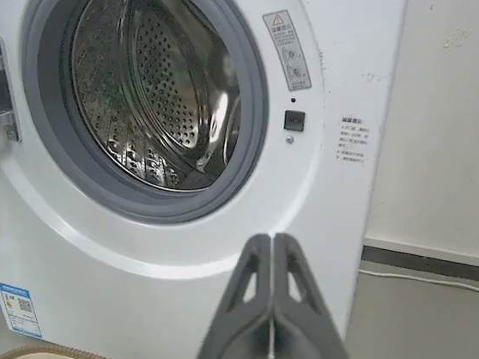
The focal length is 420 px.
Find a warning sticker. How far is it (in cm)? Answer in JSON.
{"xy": [277, 21], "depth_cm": 42.9}
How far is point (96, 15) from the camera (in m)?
0.589
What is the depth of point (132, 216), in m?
0.604
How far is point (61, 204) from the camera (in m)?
0.629
